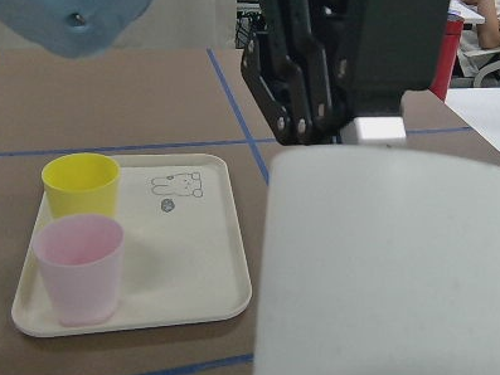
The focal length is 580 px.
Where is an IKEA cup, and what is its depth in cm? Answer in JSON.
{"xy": [78, 247], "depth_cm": 55.8}
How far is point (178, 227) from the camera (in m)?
0.69
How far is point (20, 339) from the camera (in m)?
0.52
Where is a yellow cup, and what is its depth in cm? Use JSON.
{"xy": [81, 183], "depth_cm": 64.7}
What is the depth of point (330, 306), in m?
0.12
